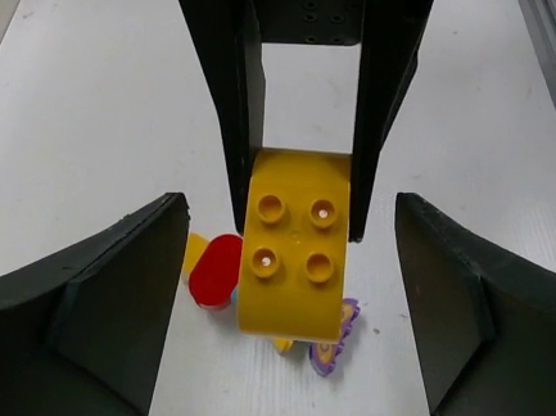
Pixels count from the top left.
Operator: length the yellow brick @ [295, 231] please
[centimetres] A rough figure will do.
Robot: 6 cm
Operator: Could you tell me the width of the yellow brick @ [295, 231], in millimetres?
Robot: 31 mm
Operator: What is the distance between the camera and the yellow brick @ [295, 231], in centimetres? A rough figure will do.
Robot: 15 cm
